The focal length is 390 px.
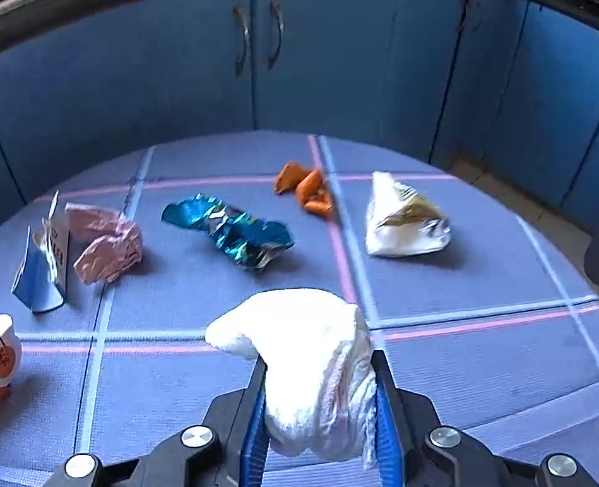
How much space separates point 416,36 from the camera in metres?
0.791

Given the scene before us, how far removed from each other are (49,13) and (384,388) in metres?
0.449

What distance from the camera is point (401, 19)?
2.351 ft

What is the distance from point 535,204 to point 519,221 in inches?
49.54

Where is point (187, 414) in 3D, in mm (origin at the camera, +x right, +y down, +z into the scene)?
(-61, 89, 187)

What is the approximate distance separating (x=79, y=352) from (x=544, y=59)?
1.446m

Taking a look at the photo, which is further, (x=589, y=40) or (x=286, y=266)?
(x=589, y=40)

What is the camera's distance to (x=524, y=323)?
23.1cm

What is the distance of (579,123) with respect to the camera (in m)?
1.042

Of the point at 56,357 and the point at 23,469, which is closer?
the point at 23,469

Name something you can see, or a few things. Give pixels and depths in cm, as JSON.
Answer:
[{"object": "white wrapper", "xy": [402, 222], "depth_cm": 26.4}, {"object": "blue-white carton", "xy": [42, 272], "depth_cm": 23.6}, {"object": "teal foil wrapper", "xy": [228, 231], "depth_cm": 25.3}, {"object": "pink wrapper", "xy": [105, 240], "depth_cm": 24.7}, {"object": "crumpled white tissue", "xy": [304, 354], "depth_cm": 10.3}, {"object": "round table", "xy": [481, 373], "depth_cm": 20.5}]

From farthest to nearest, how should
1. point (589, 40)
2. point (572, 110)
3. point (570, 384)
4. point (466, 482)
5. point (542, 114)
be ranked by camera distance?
point (542, 114), point (572, 110), point (589, 40), point (570, 384), point (466, 482)

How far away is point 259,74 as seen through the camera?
55.7 cm

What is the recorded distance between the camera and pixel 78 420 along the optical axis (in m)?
0.178

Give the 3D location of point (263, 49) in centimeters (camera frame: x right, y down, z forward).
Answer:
(-5.6, -29.1, 53.4)

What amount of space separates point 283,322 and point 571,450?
0.196 m

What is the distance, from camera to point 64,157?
1.318ft

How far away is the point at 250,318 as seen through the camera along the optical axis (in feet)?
0.400
